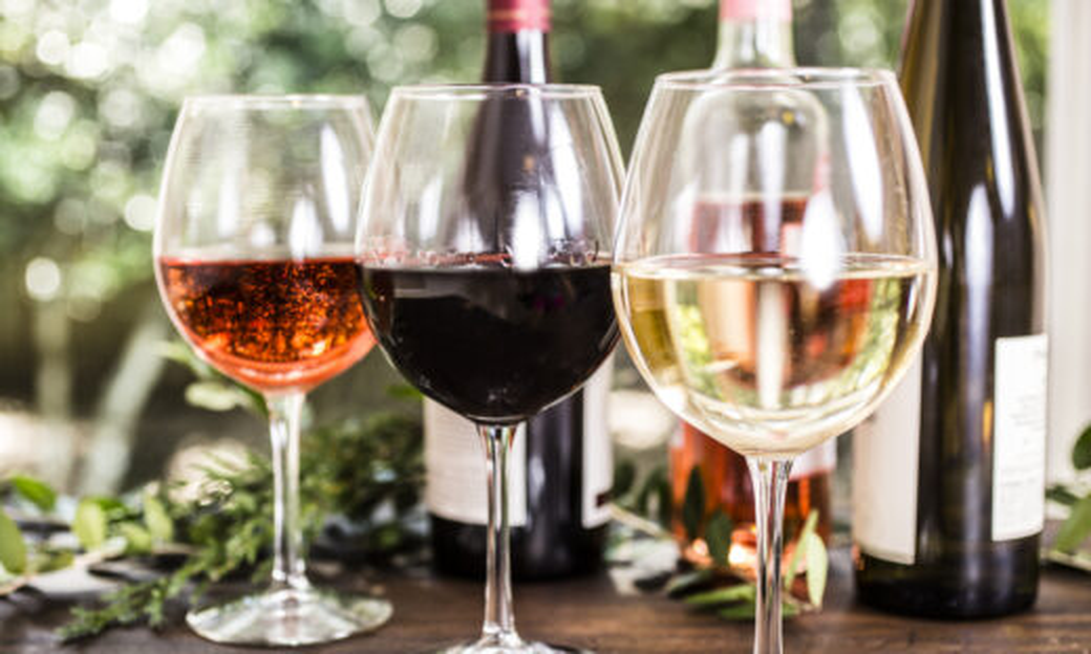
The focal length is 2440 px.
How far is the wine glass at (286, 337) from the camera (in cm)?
100.8
